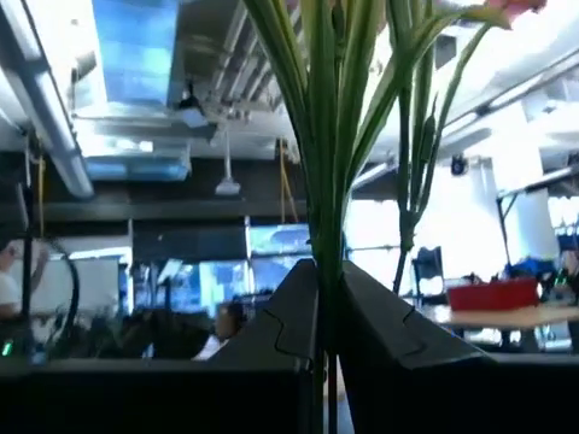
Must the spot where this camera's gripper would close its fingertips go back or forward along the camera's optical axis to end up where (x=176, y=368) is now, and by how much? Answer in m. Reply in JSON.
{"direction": "back", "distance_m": 0.074}

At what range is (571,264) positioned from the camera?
3145 mm

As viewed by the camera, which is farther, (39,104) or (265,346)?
(39,104)

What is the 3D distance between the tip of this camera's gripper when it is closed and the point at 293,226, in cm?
461.3

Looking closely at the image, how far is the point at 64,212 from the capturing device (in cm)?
413.6

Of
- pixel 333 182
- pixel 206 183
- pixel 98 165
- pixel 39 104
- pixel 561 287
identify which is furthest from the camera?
pixel 206 183

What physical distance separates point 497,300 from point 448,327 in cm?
49.2

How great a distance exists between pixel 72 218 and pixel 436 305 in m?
3.755

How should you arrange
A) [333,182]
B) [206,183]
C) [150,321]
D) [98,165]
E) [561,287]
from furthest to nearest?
[206,183]
[98,165]
[561,287]
[150,321]
[333,182]

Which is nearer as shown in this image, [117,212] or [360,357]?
[360,357]

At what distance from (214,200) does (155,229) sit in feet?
2.376

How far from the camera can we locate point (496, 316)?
2522 millimetres

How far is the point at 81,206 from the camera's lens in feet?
13.701

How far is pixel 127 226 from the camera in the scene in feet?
14.046

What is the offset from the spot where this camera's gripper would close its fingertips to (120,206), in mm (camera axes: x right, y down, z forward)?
(-1853, -130, 4162)

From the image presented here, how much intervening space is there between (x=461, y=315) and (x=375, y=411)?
10.035 feet

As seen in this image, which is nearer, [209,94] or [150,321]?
[150,321]

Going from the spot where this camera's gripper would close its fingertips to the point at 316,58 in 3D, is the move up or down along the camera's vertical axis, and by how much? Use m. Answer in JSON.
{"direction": "up", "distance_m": 0.057}

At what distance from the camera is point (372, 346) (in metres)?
0.069

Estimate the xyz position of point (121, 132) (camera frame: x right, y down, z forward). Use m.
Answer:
(-1.495, -0.757, 3.483)

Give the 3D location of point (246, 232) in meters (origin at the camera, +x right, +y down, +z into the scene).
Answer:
(-0.496, 0.173, 4.567)

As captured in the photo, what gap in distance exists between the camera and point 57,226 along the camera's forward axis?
409.7 cm

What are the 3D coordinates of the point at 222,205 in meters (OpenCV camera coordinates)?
(-0.772, -0.134, 4.548)

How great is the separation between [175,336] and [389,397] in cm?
59.4

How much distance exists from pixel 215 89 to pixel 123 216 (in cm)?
182.1

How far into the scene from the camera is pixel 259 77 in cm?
332.6

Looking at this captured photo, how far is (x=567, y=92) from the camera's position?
3.831m
